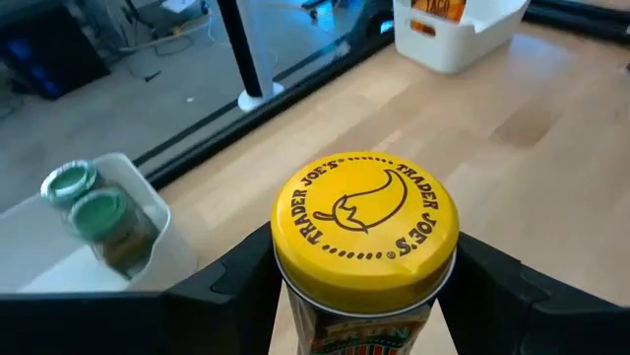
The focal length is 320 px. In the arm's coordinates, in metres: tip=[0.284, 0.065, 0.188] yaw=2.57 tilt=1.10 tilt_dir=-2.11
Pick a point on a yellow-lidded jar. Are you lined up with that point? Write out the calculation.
Yellow-lidded jar: pixel (364, 229)
Going straight down, the gripper lands at: (347, 236)
Offset right in the picture ≈ 0.004 m
Offset up in the picture ≈ -0.017 m, after correcting for the viewing angle (in raw pixels, the point is above the landing spot)
Picture right, in the arm's axes = (cos(yaw), sin(yaw)) = (cos(2.57), sin(2.57)) = (-0.841, 0.541)
Picture up, in the arm's axes = (-sin(yaw), cos(yaw)) = (-0.541, -0.841)
Move = offset right × picture right + offset up × picture up = 0.004 × (-0.841, 0.541) + (-0.017) × (-0.541, -0.841) = (0.006, 0.016) m
Goal = tip + move = (0.284, 0.065) + (0.006, 0.016) = (0.290, 0.081) m
Distance to move = √(0.006² + 0.016²) = 0.017 m
Lined up (within 0.02 m)? 0.017 < 0.02, so yes
